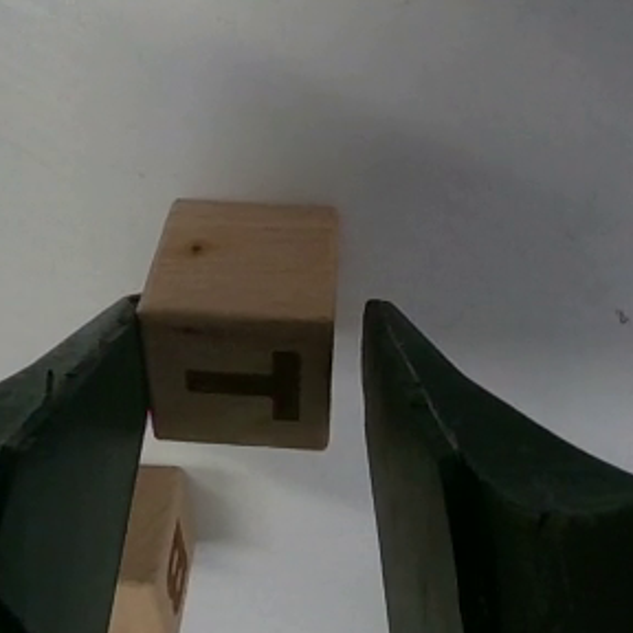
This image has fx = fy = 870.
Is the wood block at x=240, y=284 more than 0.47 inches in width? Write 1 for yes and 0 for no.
1
